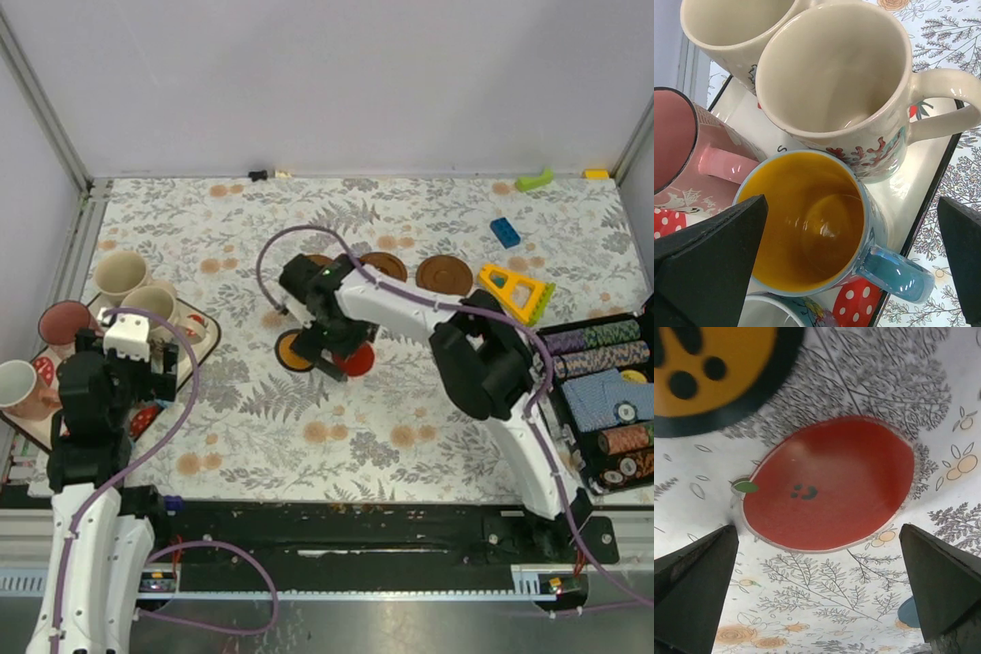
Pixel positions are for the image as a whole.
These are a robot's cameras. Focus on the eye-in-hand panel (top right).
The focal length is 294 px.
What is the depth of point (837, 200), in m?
0.274
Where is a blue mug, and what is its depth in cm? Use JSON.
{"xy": [803, 218], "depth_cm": 26.5}
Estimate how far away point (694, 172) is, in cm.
19.6
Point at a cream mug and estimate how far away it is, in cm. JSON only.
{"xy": [836, 75], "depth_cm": 23.2}
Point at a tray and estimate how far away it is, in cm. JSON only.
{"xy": [905, 184], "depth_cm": 27.5}
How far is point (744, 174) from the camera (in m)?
0.197
